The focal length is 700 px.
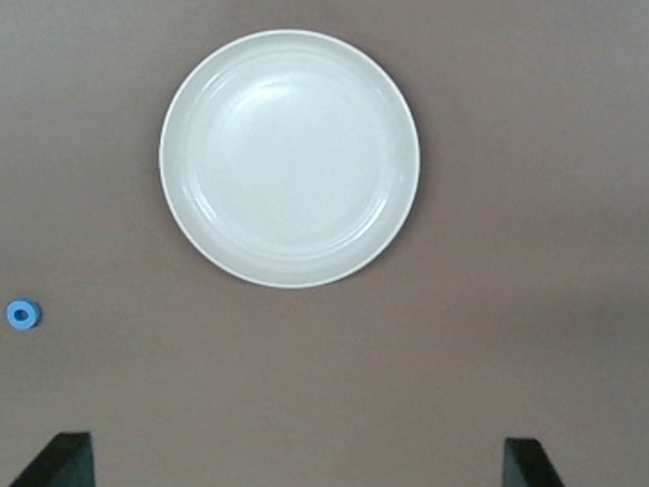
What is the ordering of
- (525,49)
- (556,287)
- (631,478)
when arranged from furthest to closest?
(631,478) > (556,287) > (525,49)

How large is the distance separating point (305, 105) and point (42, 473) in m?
0.44

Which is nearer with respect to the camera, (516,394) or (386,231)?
(386,231)

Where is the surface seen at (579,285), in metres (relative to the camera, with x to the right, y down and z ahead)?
(0.210, 0.034, 0.569)

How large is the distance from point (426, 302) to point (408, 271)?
0.03 meters

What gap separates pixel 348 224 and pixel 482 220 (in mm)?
108

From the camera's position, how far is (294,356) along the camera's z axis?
0.60 metres

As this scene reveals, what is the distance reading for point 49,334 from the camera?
1.983ft

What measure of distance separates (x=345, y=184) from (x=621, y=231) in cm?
22.7

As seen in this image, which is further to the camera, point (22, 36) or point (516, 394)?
point (516, 394)

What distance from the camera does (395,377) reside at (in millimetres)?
597

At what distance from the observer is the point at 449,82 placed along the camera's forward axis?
53.6cm

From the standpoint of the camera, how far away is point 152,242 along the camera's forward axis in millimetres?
580

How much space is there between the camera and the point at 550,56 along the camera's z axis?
527mm

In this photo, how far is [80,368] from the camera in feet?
2.00

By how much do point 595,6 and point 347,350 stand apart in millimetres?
340

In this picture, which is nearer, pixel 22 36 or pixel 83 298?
pixel 22 36

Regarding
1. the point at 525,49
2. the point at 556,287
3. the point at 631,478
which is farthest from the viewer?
the point at 631,478

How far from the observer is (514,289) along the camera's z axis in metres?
0.57

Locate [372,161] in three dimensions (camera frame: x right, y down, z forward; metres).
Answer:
(0.038, -0.065, 0.548)

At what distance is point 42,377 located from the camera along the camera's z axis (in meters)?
0.61

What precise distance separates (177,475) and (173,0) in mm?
403

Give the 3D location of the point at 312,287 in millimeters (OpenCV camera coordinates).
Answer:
(-9, 36, 582)
